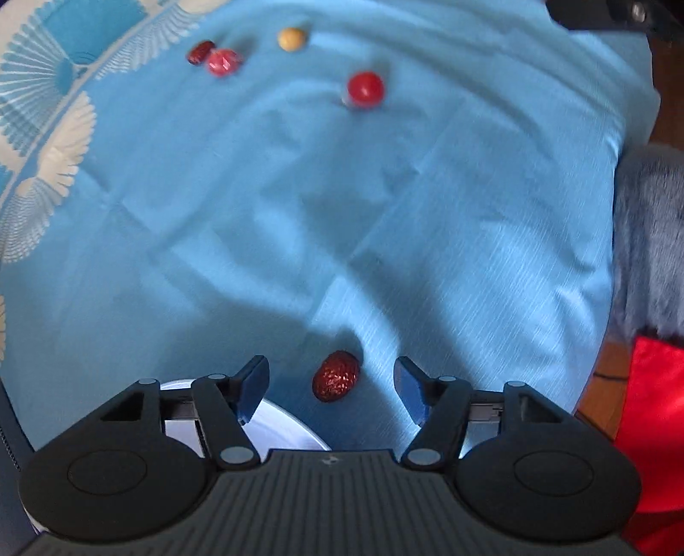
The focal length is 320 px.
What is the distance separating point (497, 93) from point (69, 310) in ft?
1.459

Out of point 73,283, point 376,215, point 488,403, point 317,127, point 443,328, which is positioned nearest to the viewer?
point 488,403

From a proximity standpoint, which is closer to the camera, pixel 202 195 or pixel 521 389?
pixel 521 389

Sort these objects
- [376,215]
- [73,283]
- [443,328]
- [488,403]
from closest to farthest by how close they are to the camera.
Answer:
[488,403] → [443,328] → [376,215] → [73,283]

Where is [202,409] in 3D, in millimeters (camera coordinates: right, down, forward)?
(-36, 34, 78)

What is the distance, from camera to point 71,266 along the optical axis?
9.88 inches

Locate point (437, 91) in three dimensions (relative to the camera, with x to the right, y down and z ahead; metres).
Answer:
(0.083, -0.155, 0.210)

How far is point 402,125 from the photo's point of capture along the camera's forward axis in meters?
0.209

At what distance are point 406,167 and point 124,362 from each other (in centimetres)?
26.7

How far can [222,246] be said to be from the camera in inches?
8.55

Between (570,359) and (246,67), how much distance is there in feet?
1.204

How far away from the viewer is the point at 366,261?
0.190m

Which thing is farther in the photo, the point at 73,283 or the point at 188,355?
the point at 73,283

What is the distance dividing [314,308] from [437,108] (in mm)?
174

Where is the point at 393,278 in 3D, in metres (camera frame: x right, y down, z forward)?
(0.035, -0.004, 0.186)

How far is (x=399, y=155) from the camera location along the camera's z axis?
0.673 feet

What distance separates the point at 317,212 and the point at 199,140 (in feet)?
0.463

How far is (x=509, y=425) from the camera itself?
6.8cm

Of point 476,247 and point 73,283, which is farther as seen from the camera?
point 73,283

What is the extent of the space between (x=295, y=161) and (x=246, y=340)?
13.1cm

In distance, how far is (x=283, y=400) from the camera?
18.6 centimetres

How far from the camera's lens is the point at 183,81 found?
271mm

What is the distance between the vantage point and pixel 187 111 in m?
0.258
